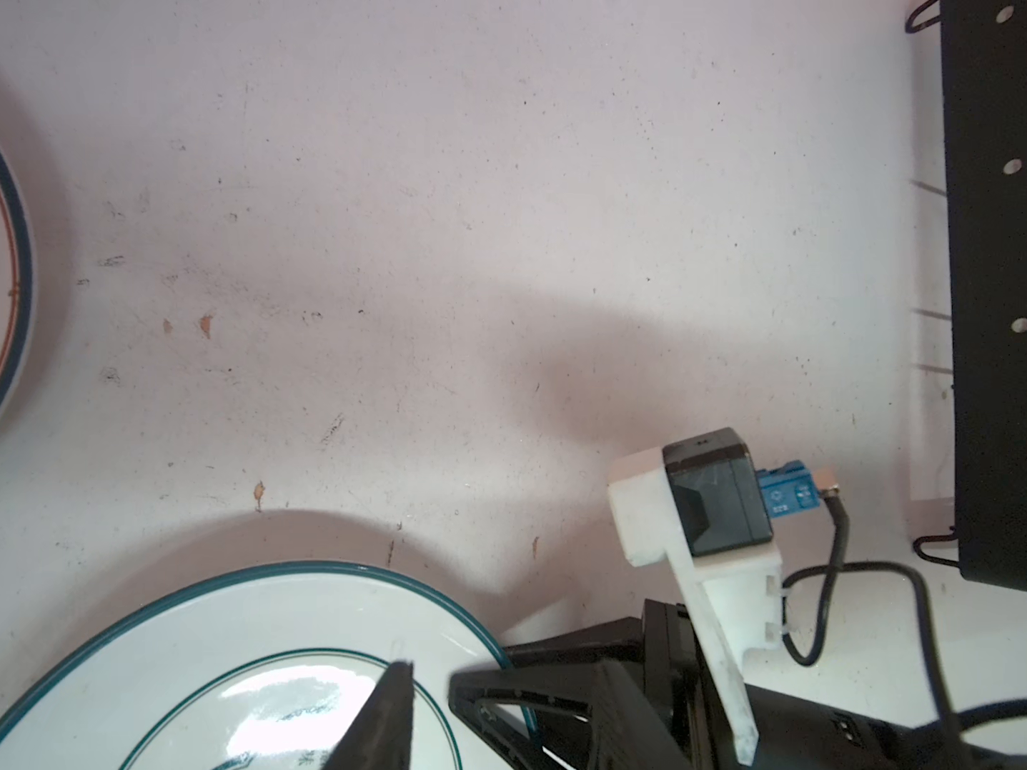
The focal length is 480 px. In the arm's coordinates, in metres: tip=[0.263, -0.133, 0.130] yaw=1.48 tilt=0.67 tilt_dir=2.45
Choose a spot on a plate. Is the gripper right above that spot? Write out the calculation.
Plate: at (163, 748)
Spot straight below the gripper: (397, 577)
Gap right in the picture: about -0.078 m
Gap up in the picture: about -0.048 m
Picture right, in the arm's axes = (cos(yaw), sin(yaw)) = (cos(1.48), sin(1.48)) = (0.091, 0.996)
Picture up, in the arm's axes = (-sin(yaw), cos(yaw)) = (-0.996, 0.091)
Move = gap right * picture right + gap up * picture up = -0.078 * (0.091, 0.996) + (-0.048) * (-0.996, 0.091) = (0.041, -0.082) m
Target = tip + move = (0.263, -0.133) + (0.041, -0.082) = (0.304, -0.215) m
Length of the move = sqrt(0.041^2 + (-0.082)^2) = 0.092 m
Lined up (within 0.02 m)? 0.092 >= 0.02, so no
